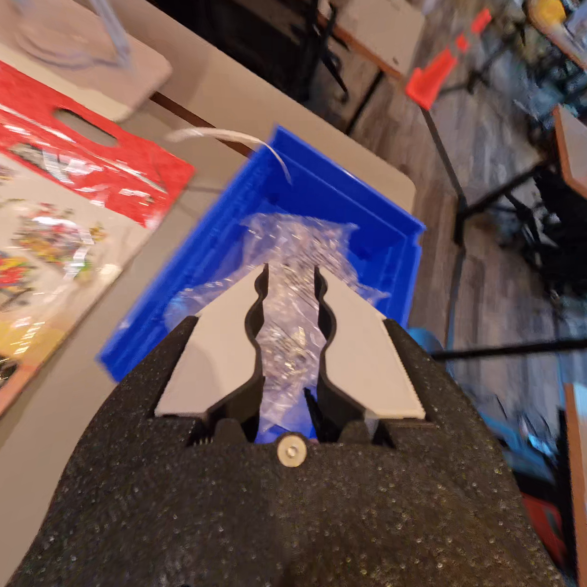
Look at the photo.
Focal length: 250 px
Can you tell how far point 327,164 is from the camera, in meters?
0.288
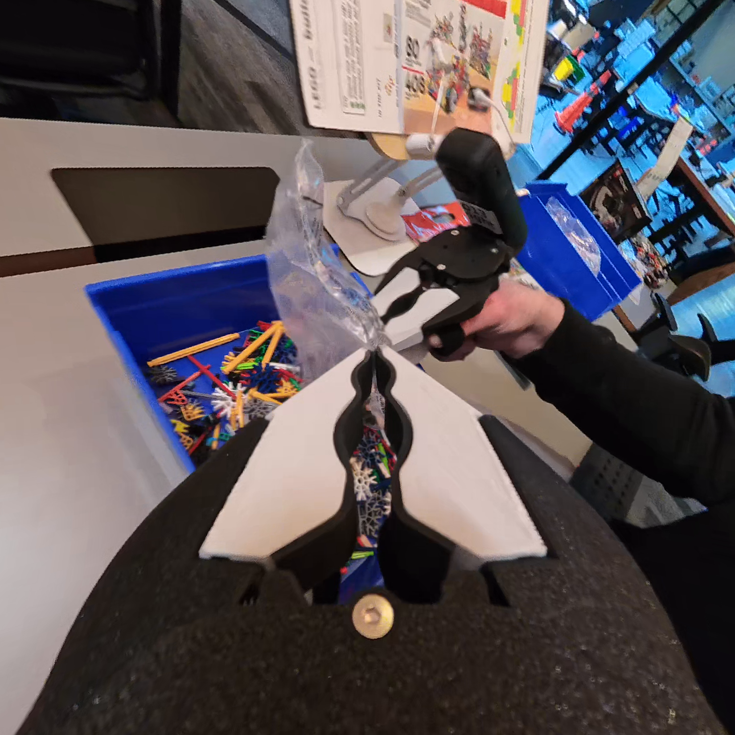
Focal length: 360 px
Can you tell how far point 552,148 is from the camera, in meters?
4.525
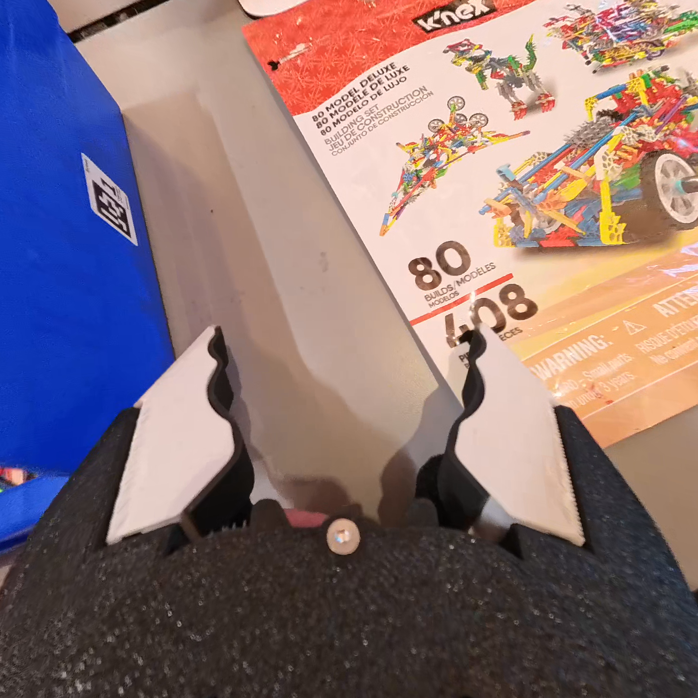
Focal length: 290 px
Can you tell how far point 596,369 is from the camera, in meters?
0.138
